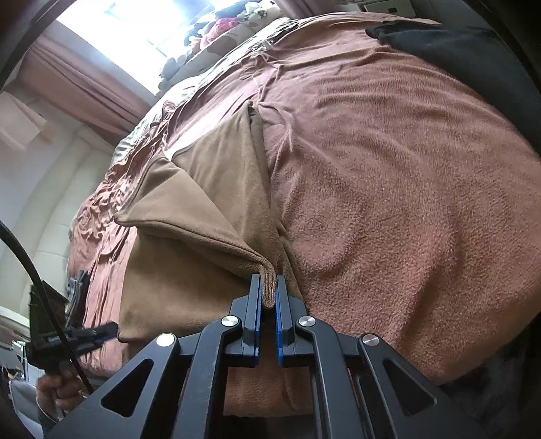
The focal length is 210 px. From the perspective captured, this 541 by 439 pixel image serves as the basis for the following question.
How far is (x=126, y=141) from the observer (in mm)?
1041

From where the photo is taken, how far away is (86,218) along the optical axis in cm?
80.1

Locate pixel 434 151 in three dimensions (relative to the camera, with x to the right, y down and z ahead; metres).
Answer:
(0.106, -0.049, 0.101)

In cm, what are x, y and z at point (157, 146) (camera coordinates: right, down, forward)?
(-38.2, -27.7, 62.6)

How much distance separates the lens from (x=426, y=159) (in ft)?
0.337

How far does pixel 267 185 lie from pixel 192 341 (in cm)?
12.7

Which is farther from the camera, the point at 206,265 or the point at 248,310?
the point at 206,265

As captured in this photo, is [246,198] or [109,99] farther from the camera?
[109,99]

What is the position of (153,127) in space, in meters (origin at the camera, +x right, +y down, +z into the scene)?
(-0.524, -0.448, 0.793)

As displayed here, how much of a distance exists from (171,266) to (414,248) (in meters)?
0.186

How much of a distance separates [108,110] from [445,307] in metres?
1.975

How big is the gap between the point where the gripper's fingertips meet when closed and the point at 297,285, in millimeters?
19

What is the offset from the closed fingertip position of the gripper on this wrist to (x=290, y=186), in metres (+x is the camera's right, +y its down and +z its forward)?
(0.015, -0.067, 0.030)

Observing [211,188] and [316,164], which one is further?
[211,188]

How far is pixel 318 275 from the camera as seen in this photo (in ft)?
0.379

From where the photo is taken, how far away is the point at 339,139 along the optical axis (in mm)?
152

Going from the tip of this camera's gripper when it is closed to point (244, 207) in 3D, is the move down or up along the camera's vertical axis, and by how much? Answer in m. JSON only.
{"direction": "up", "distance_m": 0.051}

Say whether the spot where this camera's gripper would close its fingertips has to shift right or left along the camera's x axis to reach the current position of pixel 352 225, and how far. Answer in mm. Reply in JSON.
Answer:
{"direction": "right", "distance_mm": 46}

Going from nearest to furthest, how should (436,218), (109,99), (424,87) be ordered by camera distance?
1. (436,218)
2. (424,87)
3. (109,99)

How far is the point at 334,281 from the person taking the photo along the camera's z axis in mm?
109

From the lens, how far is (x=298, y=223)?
0.140 m

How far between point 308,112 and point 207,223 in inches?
5.73

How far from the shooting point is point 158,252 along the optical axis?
0.197 meters

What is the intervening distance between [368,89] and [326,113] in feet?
0.168

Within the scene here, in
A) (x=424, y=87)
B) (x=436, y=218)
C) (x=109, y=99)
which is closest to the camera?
(x=436, y=218)

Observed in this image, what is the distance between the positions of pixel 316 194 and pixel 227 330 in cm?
10.3

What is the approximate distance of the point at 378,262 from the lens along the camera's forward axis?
0.325ft
